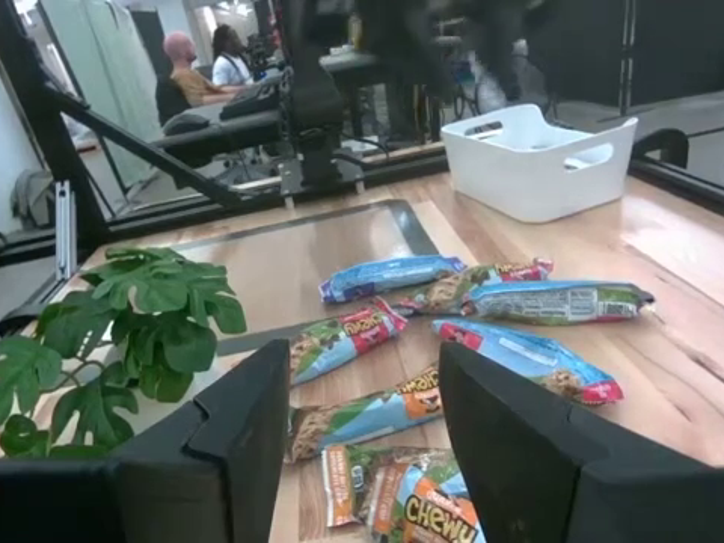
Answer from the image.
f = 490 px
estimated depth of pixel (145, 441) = 6.0 cm
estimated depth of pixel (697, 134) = 311.7 cm
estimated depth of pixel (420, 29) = 30.2 cm
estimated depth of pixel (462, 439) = 9.4 cm
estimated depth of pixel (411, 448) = 27.5 cm
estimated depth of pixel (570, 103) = 382.5 cm
